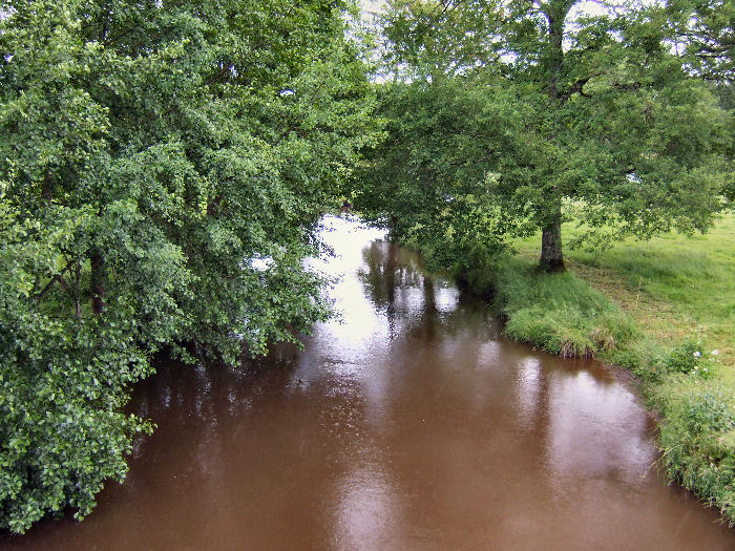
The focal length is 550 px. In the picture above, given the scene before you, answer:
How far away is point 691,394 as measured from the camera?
389 inches

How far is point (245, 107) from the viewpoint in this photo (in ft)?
36.4

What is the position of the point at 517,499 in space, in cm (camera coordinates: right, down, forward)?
(238, 356, 870)

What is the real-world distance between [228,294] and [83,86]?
4115mm

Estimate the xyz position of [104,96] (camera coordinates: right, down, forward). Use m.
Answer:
(-4.11, -2.80, 8.53)

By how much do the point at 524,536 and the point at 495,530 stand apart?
42 centimetres

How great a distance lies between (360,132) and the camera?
13.6 m

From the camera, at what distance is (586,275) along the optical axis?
1909cm

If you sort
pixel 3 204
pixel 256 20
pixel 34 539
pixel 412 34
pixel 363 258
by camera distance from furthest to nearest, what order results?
pixel 363 258
pixel 412 34
pixel 256 20
pixel 34 539
pixel 3 204

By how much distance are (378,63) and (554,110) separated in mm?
5651

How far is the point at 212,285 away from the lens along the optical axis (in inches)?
401

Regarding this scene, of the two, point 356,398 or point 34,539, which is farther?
point 356,398

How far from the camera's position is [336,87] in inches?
472

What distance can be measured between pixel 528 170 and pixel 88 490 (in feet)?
41.5

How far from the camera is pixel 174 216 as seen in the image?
9.33 metres

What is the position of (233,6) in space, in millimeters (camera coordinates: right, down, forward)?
(-2565, -5150, 10469)

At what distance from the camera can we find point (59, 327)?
23.3 feet

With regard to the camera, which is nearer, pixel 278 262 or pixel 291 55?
pixel 278 262

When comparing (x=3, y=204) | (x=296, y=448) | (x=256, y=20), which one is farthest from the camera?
(x=256, y=20)

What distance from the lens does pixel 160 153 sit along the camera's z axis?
809 centimetres

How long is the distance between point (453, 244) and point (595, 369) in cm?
551

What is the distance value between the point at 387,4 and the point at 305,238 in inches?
660

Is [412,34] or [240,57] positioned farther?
[412,34]
